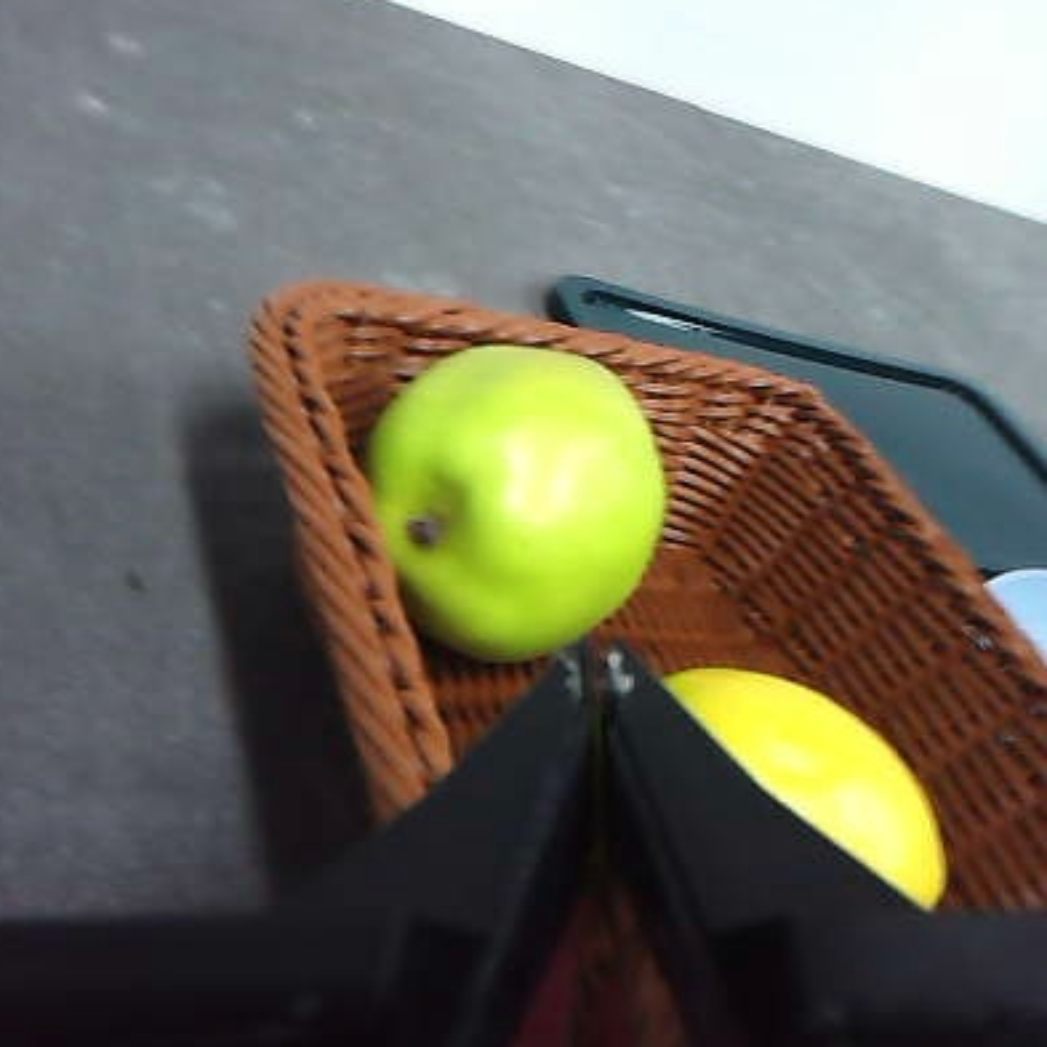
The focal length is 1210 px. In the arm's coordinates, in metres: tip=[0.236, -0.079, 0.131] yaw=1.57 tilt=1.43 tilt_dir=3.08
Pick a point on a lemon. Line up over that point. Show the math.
Lemon: at (819, 776)
Where the gripper would land: below the image
Error right in the image ~ 0.074 m
Error up in the image ~ 0.069 m
Image right, in the arm's axes = (cos(yaw), sin(yaw)) = (cos(1.57), sin(1.57)) = (0.001, 1.000)
Image up, in the arm's axes = (-sin(yaw), cos(yaw)) = (-1.000, 0.001)
Move = error right * image right + error up * image up = 0.074 * (0.001, 1.000) + 0.069 * (-1.000, 0.001) = (-0.069, 0.074) m
Goal = tip + move = (0.236, -0.079) + (-0.069, 0.074) = (0.167, -0.005) m
Distance to move = sqrt((-0.069)**2 + 0.074**2) = 0.101 m
Lined up before the move (within 0.02 m)? 0.101 >= 0.02, so no
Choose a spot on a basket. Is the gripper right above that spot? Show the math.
Basket: at (326, 494)
Where the gripper would land: below the image
Error right in the image ~ -0.033 m
Error up in the image ~ 0.098 m
Image right, in the arm's axes = (cos(yaw), sin(yaw)) = (cos(1.57), sin(1.57)) = (0.001, 1.000)
Image up, in the arm's axes = (-sin(yaw), cos(yaw)) = (-1.000, 0.001)
Move = error right * image right + error up * image up = -0.033 * (0.001, 1.000) + 0.098 * (-1.000, 0.001) = (-0.098, -0.033) m
Goal = tip + move = (0.236, -0.079) + (-0.098, -0.033) = (0.138, -0.112) m
Distance to move = sqrt((-0.098)**2 + (-0.033)**2) = 0.103 m
Lined up (within 0.02 m)? 0.103 >= 0.02, so no
